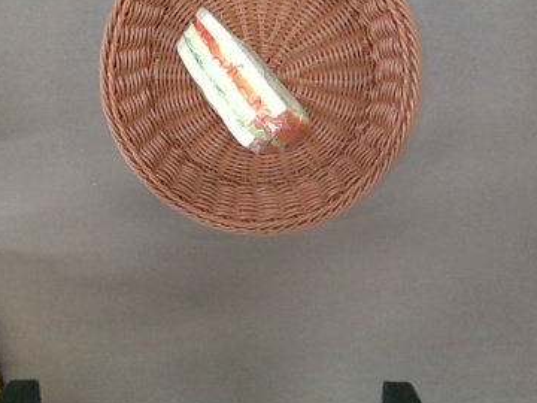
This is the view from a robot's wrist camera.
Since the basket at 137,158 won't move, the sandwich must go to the left in the image to meet it.
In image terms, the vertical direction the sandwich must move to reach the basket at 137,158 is down.
